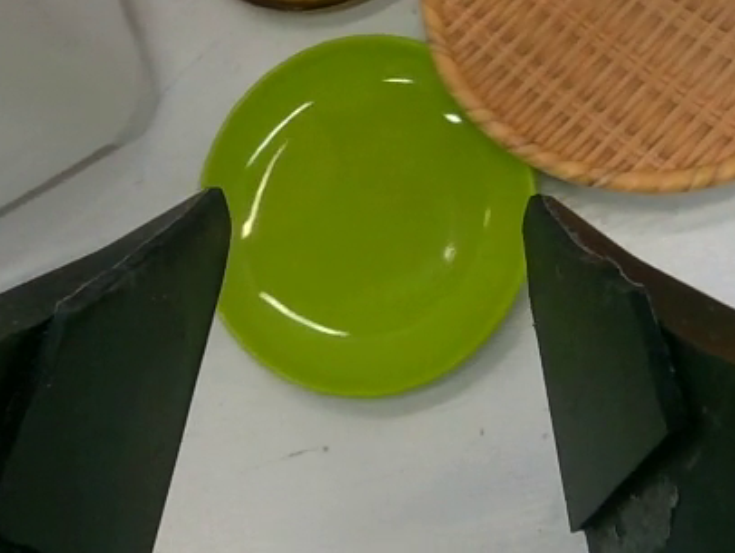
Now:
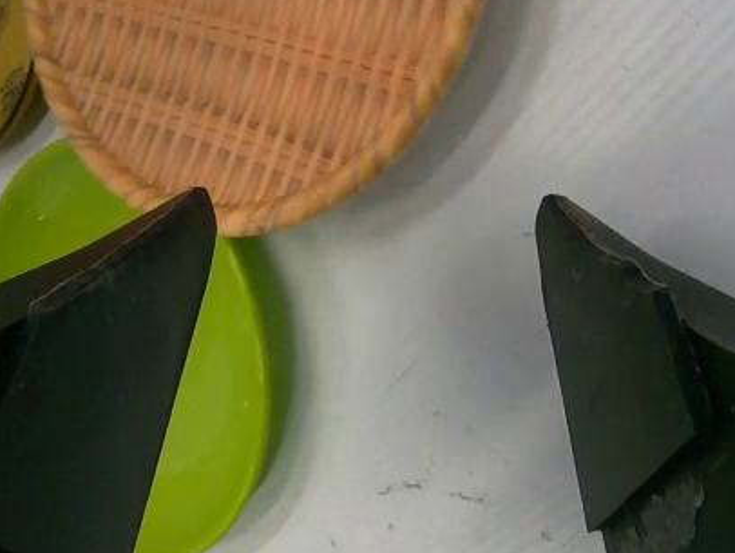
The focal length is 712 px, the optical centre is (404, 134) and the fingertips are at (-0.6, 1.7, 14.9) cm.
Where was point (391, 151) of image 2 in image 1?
[728, 177]
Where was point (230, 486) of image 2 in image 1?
[451, 348]
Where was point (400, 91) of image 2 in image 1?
out of view
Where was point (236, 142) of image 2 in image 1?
[577, 113]
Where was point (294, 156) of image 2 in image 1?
[629, 145]
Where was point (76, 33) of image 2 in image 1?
out of view
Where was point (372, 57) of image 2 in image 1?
[723, 111]
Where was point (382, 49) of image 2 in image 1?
out of view
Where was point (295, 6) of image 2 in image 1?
[663, 47]
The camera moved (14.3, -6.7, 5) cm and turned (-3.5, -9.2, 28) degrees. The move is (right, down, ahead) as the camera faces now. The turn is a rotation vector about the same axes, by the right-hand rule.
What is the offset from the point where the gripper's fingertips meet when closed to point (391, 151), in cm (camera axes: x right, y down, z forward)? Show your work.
Same point in image 1: (728, 177)
Lens distortion: small
Without the rotation = (728, 177) rotated by (3.5, 9.2, -28) degrees = (845, -65)
Parallax in x = 845 − 391 = 454 px
Pixels from centre = 845 − 404 = 441 px
Depth = (focal length × move right − pixels from centre × move ahead) / parallax = (712 × 14.3 − 441 × 5) / 454 = (10181.6 − 2205) / 454 = 7976.6 / 454 = 17.6 cm
Right of the camera = (x − centre x) × depth / focal length = (391 − 404) × 17.6 / 712 = -0.3 cm
Down from the camera = (y − centre y) × depth / focal length = (151 − 134) × 17.6 / 712 = 0.4 cm
From the fingertips = (right, down, depth) − fingertips = (-0.3, 0.4, 17.6) − (-0.6, 1.7, 14.9) = (0.3, -1.3, 2.7) cm
Between the fingers? no
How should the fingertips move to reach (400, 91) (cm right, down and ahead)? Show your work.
Same point in image 1: out of view, so can't triangulate
Depth by eye ≈ 17.9 cm
Right of the camera = (x − centre x) × depth / focal length = (400 − 404) × 17.9 / 712 = -0.1 cm
Down from the camera = (y − centre y) × depth / focal length = (91 − 134) × 17.9 / 712 = -1.1 cm
From the fingertips = (right, down, depth) − fingertips = (-0.1, -1.1, 17.9) − (-0.6, 1.7, 14.9) = (0.5, -2.8, 3.0) cm
Between the fingers? no
